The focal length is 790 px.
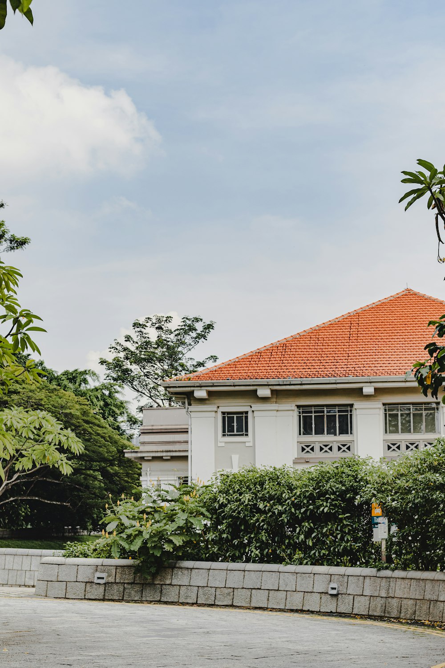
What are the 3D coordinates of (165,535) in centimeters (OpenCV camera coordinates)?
(-92, 322, 1262)

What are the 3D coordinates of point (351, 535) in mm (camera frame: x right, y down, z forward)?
(1956, 3051, 11953)

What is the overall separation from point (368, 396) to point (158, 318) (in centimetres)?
3182

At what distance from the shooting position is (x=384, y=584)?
10.7 metres

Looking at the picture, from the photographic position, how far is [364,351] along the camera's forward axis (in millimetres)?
26141

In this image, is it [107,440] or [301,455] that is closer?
[301,455]

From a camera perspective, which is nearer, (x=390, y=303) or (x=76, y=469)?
(x=390, y=303)

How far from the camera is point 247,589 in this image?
11.8 metres

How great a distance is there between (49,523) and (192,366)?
54.4 ft

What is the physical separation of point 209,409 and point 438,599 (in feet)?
51.5

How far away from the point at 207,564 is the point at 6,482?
20083 millimetres

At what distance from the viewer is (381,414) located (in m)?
24.7

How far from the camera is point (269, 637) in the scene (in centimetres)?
845

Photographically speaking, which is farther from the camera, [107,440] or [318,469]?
[107,440]

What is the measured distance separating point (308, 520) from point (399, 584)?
2068 millimetres

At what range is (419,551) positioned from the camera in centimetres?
1110

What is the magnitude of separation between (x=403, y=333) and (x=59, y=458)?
597 inches

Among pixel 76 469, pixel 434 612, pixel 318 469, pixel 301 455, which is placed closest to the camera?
pixel 434 612

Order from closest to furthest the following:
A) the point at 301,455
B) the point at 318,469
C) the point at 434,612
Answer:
the point at 434,612 → the point at 318,469 → the point at 301,455

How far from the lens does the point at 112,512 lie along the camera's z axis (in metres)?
14.4

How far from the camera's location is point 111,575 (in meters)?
12.6

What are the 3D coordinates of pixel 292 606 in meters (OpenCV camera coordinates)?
(1.02, 3.95, 11.43)

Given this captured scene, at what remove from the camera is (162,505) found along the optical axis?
13500mm
